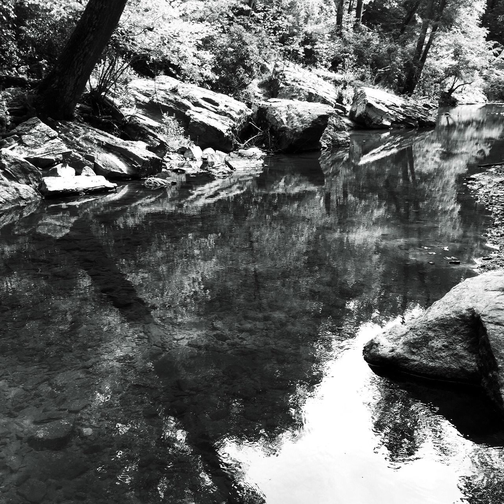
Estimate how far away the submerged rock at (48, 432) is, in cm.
339.1
